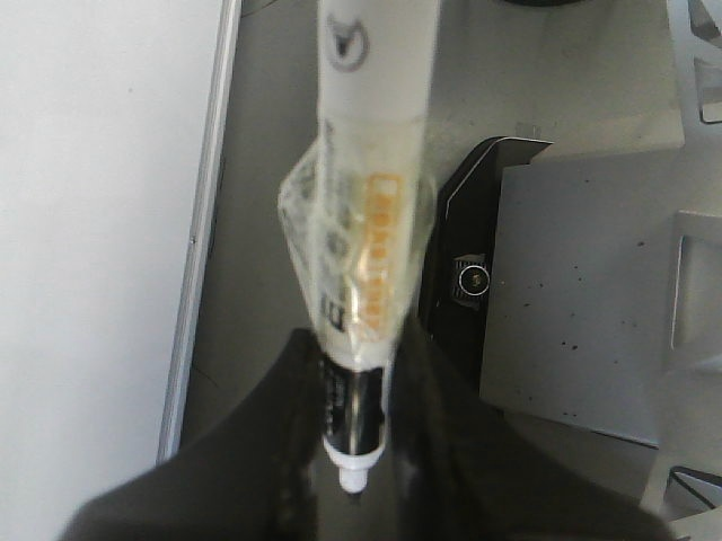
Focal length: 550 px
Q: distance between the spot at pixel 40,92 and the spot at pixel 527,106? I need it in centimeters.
95.2 cm
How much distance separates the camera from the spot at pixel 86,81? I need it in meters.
0.323 m
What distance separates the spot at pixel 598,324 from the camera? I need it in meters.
0.608 m
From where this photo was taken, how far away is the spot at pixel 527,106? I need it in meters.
1.089 m
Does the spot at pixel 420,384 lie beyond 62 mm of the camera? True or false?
true
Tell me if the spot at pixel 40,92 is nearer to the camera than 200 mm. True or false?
false
